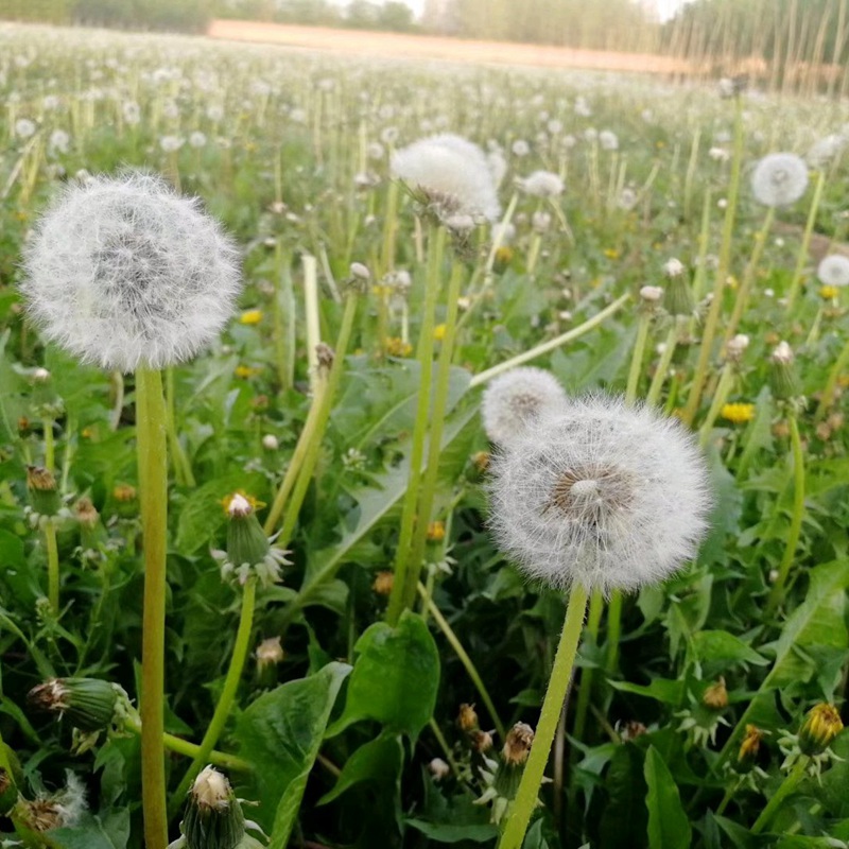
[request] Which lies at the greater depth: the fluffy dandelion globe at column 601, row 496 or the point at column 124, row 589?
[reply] The point at column 124, row 589.
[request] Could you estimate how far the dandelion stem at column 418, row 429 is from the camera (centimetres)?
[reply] Approx. 45.9 cm.
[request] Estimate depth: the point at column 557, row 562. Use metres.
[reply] Approx. 0.311 m.
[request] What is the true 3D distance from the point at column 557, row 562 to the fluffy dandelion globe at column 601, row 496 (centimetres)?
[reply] Approx. 1.8 cm.
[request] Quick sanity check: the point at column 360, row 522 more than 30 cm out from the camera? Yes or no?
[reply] Yes.
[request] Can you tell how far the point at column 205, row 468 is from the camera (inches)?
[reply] Approx. 22.4 in.
